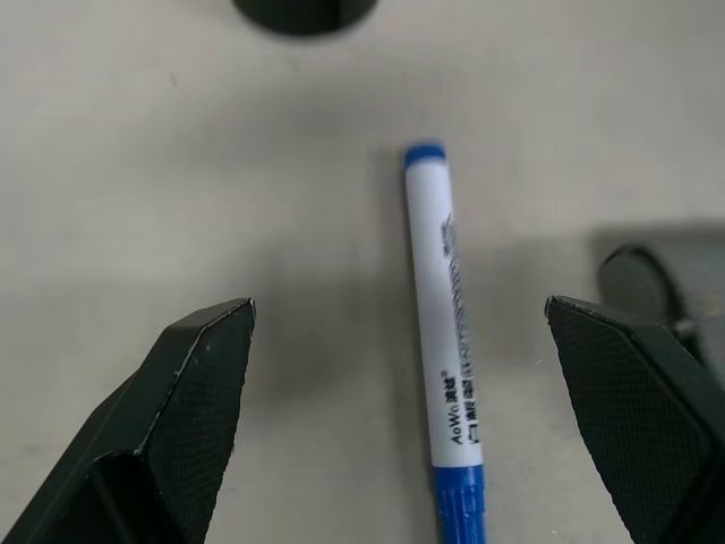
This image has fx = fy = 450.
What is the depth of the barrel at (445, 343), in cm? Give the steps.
Actual span ~ 1.4 cm
Endpoints: (418, 346), (468, 341)
Apparent span = sqrt((468 - 418)**2 + (346 - 341)**2) = 50 px
Depth = focal length * actual span / apparent span = 450 * 1.4 / 50 = 12.6 cm
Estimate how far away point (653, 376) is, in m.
0.07
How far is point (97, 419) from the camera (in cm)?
6.1
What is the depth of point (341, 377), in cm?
12.1
